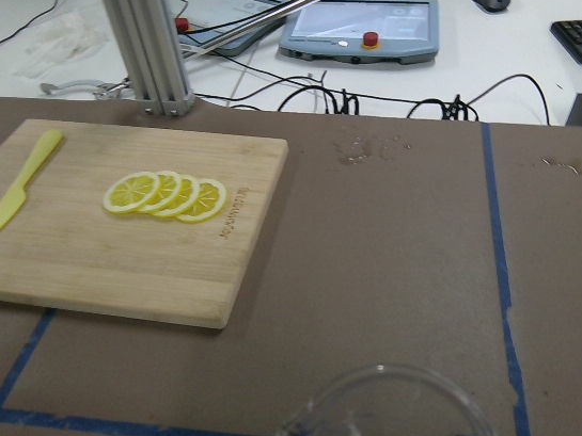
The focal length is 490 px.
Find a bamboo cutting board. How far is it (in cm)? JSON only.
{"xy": [75, 256], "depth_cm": 45.3}
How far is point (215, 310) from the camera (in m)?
0.41
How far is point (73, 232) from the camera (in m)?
0.47
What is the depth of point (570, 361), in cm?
39.1
